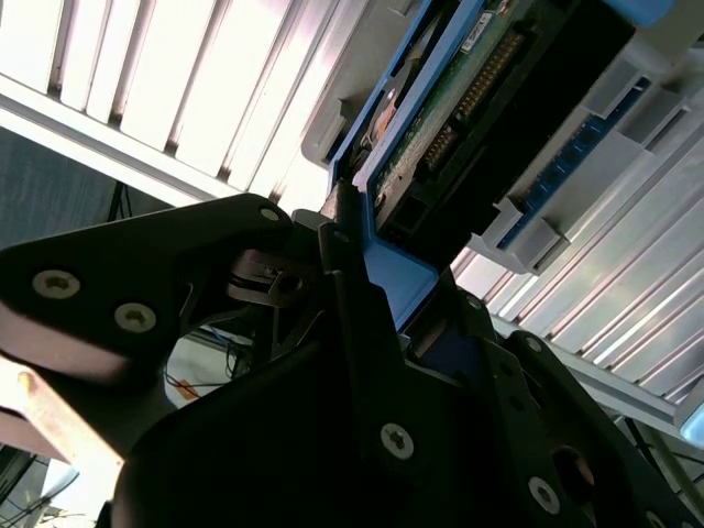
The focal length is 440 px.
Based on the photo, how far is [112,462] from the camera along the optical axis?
6.0 cm

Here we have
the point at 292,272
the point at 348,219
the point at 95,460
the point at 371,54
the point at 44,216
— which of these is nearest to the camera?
the point at 95,460

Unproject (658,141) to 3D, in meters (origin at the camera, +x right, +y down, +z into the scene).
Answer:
(0.195, -0.076, 0.273)

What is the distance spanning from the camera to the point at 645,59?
146 mm

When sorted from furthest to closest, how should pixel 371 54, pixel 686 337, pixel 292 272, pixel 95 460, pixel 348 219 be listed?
pixel 686 337 → pixel 371 54 → pixel 348 219 → pixel 292 272 → pixel 95 460

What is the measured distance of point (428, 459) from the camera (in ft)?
0.21

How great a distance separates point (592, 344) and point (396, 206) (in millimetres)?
364

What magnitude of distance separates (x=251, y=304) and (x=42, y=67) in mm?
275

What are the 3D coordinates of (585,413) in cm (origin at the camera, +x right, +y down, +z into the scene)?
(5.4, 3.5, 9.9)

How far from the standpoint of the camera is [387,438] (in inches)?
2.50

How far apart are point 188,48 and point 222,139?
0.193ft

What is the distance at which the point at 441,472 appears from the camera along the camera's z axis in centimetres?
6.8

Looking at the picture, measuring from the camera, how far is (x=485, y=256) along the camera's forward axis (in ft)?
1.13

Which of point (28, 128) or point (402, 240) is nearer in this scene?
point (402, 240)

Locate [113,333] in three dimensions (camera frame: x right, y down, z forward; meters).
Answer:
(-0.035, 0.011, 0.065)

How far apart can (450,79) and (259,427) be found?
0.352 feet

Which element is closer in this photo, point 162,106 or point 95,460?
point 95,460

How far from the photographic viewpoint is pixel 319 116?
0.29 metres

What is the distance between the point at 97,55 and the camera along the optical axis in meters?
0.27

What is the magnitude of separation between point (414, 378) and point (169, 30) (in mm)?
275

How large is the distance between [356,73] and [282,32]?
0.05 m

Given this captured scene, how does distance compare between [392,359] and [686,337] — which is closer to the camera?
[392,359]

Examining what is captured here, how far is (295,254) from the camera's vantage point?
0.11 metres
